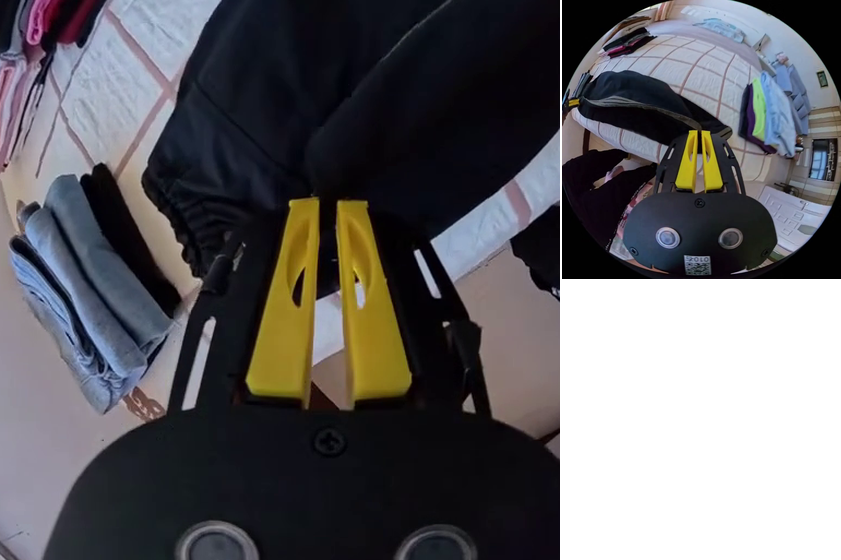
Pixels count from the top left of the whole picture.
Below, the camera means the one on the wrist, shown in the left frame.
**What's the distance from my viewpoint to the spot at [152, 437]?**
5.7 cm

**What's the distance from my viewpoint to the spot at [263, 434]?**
5.7 cm

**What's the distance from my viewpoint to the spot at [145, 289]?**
36.7 cm

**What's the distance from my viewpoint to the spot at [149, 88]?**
27.5 cm

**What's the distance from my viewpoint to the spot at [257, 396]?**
7.0 cm

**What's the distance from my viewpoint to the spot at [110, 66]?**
28.7 cm

